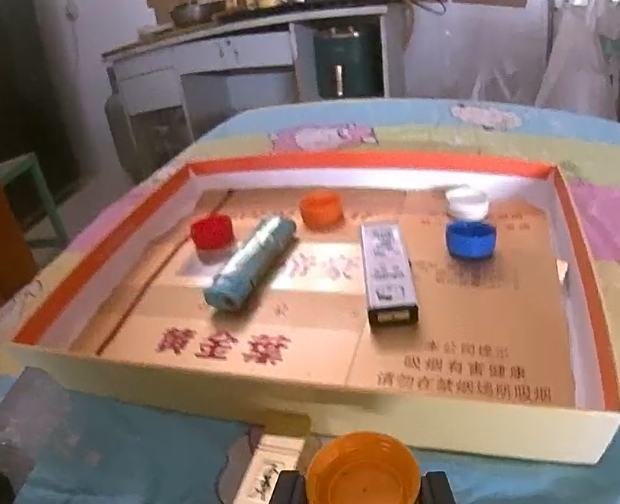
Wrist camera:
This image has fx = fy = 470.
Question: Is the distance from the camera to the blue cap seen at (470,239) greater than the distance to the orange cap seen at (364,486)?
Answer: Yes

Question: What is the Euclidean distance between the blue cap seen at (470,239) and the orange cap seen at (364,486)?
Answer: Approx. 17.4 centimetres

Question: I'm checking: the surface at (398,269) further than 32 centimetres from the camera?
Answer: No

